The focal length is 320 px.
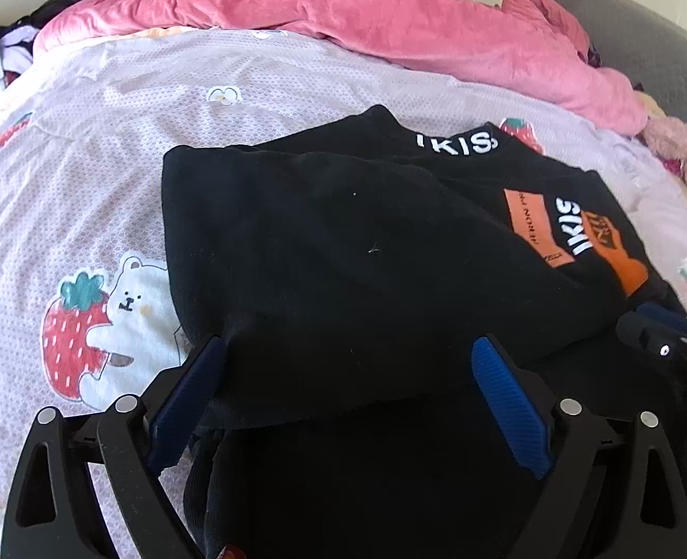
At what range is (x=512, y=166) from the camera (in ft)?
0.786

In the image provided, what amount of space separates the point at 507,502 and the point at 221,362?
131 millimetres

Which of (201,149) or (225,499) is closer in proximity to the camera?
(225,499)

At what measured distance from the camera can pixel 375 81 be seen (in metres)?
0.300

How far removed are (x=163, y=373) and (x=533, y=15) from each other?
129.4 centimetres

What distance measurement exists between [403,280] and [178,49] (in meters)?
0.400

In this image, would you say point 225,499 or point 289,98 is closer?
point 225,499

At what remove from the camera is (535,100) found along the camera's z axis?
1.183ft

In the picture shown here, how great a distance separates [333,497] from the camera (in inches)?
3.79

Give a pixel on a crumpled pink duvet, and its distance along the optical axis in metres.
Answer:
[347,8], 0.344 metres

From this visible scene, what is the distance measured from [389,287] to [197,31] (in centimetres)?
45.8

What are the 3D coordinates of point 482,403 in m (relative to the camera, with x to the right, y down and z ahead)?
(0.063, 0.058, 0.131)

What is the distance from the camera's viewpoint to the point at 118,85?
229 mm

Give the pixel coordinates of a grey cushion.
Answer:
[661,41]

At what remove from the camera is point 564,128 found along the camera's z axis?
13.37 inches

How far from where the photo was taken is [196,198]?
14.9 cm

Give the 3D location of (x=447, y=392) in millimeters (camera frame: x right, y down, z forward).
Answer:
(46, 51, 132)

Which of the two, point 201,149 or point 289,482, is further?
point 201,149

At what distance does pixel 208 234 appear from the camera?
143 millimetres

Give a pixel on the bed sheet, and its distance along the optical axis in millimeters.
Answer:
(86,155), 177 millimeters
